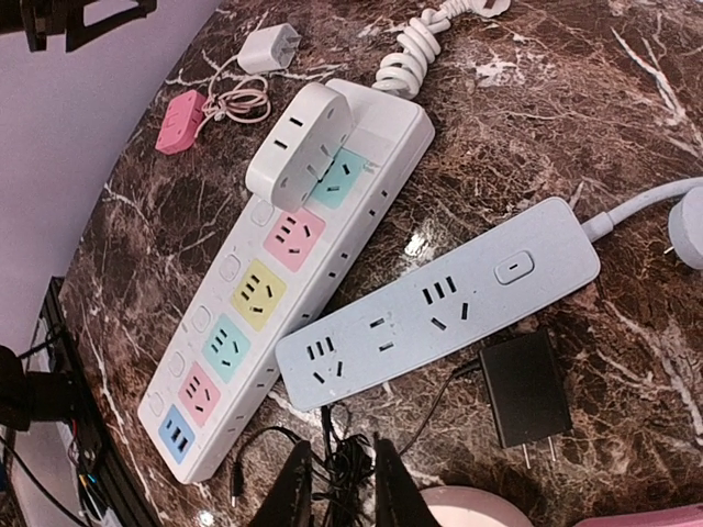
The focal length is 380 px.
The blue strip @ (439, 302) sits 17.1 centimetres from the camera.
Comparing how far point (479, 371) and the plug @ (524, 387) are from the camera, the farther is point (479, 371).
Seen from the camera, point (613, 304) lies at a depth of 15.4 centimetres.
The estimated depth of point (501, 493) from the camera is 15.9 centimetres.
The distance of the plug @ (524, 387) from point (613, 304) is about 6.6 centimetres.
